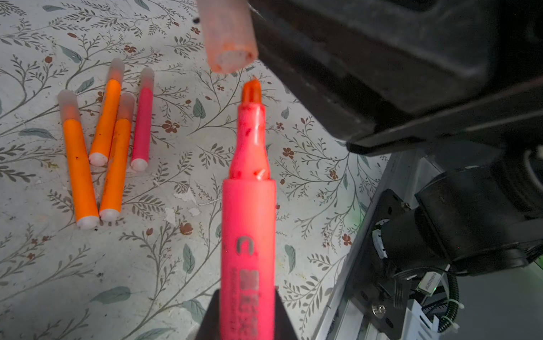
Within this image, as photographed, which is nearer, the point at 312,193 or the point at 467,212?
the point at 467,212

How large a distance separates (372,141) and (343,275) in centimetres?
23.0

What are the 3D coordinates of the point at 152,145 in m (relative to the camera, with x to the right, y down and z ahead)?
(-0.129, -0.024, 0.247)

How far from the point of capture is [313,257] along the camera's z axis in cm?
28.2

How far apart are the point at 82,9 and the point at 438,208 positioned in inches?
18.68

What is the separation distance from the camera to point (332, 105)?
0.089m

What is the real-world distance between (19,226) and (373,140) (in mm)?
240

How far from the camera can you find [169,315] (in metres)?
0.184

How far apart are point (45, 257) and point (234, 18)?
0.680 ft

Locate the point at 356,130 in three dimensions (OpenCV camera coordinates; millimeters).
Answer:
(31, -14, 96)

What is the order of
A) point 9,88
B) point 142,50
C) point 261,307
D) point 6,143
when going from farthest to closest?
point 142,50 > point 9,88 > point 6,143 > point 261,307

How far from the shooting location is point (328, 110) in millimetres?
93

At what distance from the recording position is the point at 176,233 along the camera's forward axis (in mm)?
217

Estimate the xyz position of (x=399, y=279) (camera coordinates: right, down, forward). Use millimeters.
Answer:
(151, 122, 313)

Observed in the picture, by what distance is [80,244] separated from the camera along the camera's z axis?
17.4cm

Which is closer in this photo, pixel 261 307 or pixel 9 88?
pixel 261 307

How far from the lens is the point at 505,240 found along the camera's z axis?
221 millimetres

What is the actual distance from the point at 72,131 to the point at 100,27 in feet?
0.577

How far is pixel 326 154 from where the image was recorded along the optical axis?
1.282 feet

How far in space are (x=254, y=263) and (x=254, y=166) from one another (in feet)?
0.076

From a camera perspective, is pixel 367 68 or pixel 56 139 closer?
pixel 367 68

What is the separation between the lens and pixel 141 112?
247 mm

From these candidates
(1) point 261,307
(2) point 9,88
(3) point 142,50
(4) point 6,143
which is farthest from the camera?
(3) point 142,50
